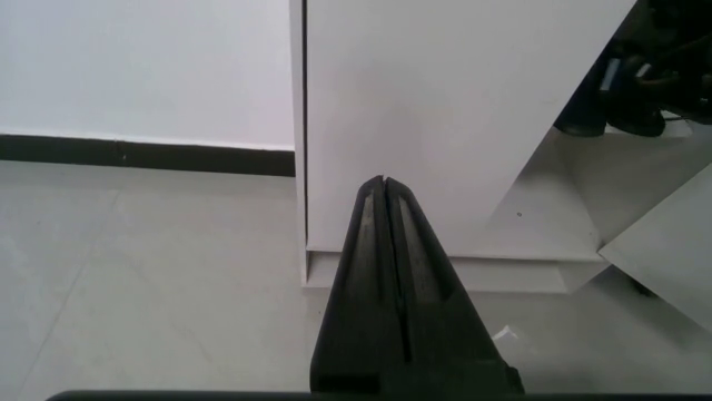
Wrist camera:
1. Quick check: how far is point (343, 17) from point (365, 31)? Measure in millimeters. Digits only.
22
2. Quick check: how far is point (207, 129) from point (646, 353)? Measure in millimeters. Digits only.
975
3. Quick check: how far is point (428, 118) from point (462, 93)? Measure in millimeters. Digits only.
41
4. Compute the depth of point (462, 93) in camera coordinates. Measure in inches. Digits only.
13.6
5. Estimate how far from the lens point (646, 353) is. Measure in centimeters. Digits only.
68.0
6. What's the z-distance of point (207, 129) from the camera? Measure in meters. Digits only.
0.726
